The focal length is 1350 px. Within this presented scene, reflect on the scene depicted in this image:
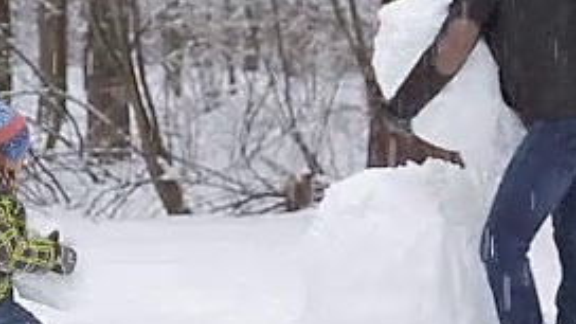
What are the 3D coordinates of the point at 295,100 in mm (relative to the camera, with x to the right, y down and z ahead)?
(61, -508, 11179)

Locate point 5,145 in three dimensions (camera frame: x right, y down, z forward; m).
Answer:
(-0.85, -0.05, 4.04)

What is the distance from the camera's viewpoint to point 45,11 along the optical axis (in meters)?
13.9

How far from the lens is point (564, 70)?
4.09 meters

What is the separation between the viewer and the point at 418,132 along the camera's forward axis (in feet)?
14.7

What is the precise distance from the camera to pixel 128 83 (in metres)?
9.33

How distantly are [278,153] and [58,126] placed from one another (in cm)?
172

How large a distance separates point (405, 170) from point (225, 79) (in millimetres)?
8217

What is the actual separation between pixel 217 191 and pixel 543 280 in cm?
403

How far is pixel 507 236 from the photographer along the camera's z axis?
4158 millimetres

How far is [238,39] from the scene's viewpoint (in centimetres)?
1527

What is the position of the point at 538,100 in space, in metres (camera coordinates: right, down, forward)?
(0.76, -0.19, 4.12)

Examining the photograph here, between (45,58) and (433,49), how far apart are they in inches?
425

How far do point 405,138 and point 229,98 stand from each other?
13.8ft

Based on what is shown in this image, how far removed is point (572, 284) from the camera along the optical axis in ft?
14.8

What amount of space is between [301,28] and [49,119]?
3472mm

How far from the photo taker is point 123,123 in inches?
443

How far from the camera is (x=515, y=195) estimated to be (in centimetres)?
414
